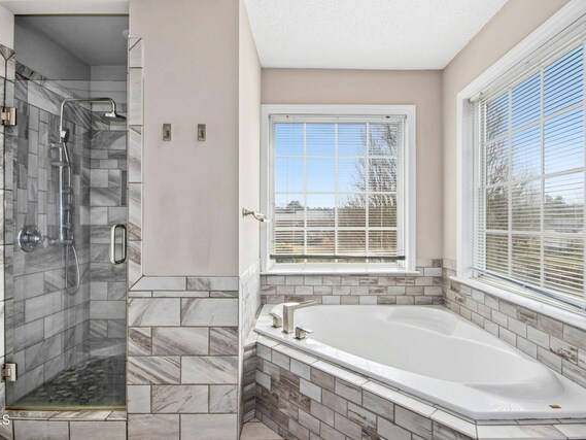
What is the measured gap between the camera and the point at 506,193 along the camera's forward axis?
6.84 ft

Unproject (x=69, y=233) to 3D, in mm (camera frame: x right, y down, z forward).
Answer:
(-1196, 72, 1971)

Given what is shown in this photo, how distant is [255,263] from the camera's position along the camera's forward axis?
8.39 ft

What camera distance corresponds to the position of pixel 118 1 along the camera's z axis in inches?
73.3

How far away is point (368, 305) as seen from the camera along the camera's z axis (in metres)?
2.70

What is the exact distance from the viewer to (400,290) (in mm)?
2787

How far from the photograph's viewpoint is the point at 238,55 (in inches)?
73.3

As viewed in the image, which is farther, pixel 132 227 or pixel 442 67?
pixel 442 67

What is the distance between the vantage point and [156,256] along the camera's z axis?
6.08 ft

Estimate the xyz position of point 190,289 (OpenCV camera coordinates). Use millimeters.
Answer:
(-519, 349, 1836)

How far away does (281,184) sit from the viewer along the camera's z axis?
2923 millimetres

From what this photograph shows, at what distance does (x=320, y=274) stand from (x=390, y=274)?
549mm

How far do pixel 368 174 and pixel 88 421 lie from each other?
2390 millimetres

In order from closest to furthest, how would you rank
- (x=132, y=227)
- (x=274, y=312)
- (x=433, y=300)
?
(x=132, y=227) < (x=274, y=312) < (x=433, y=300)

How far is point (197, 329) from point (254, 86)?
1643 mm

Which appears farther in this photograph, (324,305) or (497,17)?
(324,305)

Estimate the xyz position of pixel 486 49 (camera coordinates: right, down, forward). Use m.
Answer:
(1.20, -1.05, 2.17)

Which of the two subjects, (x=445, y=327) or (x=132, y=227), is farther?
(x=445, y=327)

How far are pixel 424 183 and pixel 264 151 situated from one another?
129 centimetres

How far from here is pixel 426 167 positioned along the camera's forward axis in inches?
111

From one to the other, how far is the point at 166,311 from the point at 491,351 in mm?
1704

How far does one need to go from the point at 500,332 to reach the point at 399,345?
25.0 inches

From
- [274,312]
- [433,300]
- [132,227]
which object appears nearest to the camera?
[132,227]
